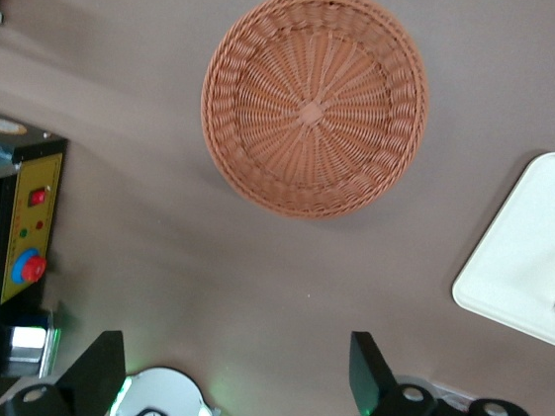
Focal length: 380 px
Input: So how far away from us is the point at <274, 350> in this picture, in inches? Just the number.
Output: 27
Input: Determine whether the point at <75, 393> or the point at <41, 257> is closer to the camera.
Output: point at <75, 393>
Input: What's the z-distance of the point at <504, 224> from the camera, in inches? Just the number.
Output: 23
Input: depth from camera for the point at <219, 223>
Measure in inches. Just the number.
Output: 24
Input: The point at <110, 257>: less than 10 inches from camera? Reply YES or NO.
Output: NO.
Input: In this picture, how far from the camera is the point at <508, 339>, in inches? Just the number.
Output: 25
Input: Distance, the point at <508, 339> to the point at <41, 257>, in inches? Just the number.
Output: 31
